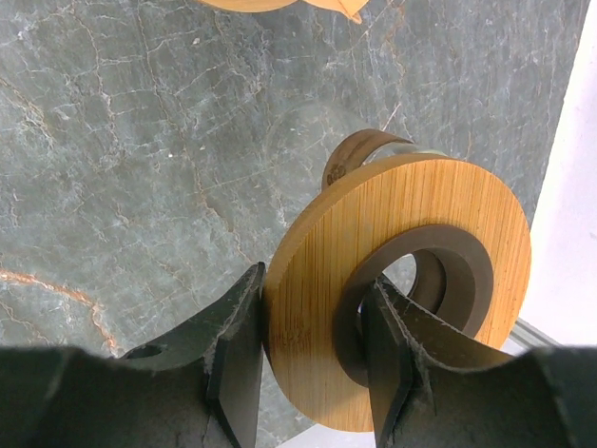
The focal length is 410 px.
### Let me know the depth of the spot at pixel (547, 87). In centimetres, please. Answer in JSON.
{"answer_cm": 49.0}

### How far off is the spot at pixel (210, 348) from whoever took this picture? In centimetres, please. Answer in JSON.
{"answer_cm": 7.6}

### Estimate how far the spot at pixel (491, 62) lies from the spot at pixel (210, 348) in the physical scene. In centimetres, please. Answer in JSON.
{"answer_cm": 45.5}

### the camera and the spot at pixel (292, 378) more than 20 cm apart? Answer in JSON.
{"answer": false}

